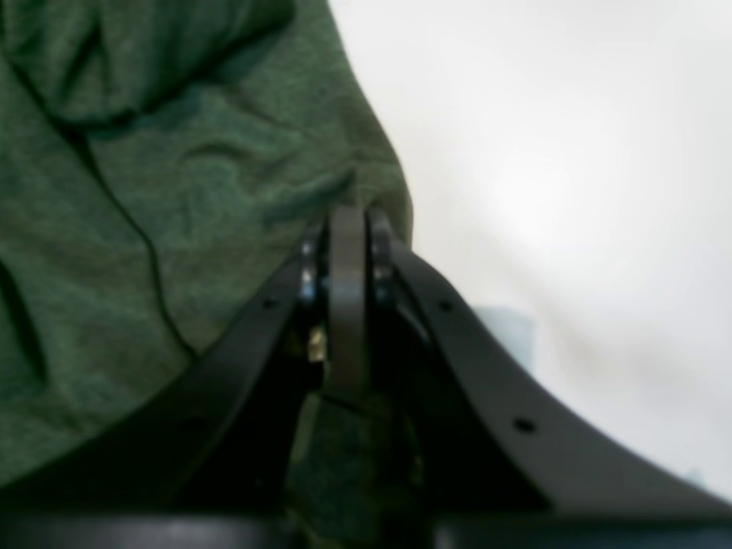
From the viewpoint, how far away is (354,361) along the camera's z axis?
96 mm

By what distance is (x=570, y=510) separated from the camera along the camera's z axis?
45 millimetres

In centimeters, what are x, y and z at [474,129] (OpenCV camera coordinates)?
(3.8, -5.0, 14.6)

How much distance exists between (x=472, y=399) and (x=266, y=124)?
108mm

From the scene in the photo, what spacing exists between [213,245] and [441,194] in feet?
0.256

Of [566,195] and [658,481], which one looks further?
[566,195]

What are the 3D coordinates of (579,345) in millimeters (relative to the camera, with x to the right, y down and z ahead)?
(73, 24, 145)

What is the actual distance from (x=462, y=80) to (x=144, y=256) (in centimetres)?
12.3

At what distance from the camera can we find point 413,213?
146mm

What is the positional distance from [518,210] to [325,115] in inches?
2.84

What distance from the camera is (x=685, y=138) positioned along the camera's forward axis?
0.472 ft

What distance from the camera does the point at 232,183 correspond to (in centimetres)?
13.1

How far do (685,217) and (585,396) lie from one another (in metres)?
0.070

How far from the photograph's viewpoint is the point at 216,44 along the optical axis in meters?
0.130

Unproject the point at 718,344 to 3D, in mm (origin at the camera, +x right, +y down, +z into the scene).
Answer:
(119, 24, 143)

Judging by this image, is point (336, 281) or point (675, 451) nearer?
point (336, 281)

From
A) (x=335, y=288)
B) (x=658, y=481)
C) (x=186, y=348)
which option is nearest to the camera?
(x=658, y=481)

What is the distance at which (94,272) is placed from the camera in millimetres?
133

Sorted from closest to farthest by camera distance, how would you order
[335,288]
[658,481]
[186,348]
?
[658,481] → [335,288] → [186,348]

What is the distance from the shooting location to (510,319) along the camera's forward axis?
0.145 m

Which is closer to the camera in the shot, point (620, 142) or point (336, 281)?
point (336, 281)

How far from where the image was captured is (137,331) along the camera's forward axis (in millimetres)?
130

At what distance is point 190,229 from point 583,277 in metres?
0.132
